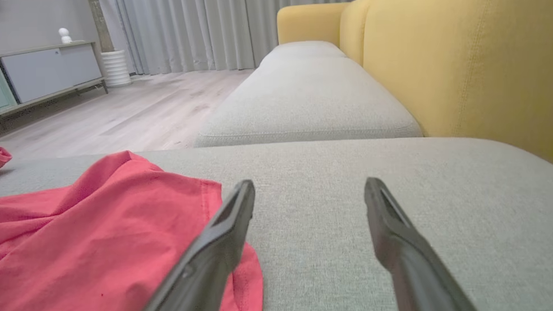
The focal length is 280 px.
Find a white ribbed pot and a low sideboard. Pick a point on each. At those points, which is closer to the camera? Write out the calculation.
White ribbed pot: at (115, 68), depth ≈ 290.9 cm
Low sideboard: at (13, 76), depth ≈ 179.7 cm
Comparison: 179.7 < 290.9
Closer to the camera: low sideboard
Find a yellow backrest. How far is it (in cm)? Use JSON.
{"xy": [484, 41], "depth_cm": 50.3}
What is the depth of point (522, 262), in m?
0.221
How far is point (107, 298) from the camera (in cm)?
17.6
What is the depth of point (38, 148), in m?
1.537
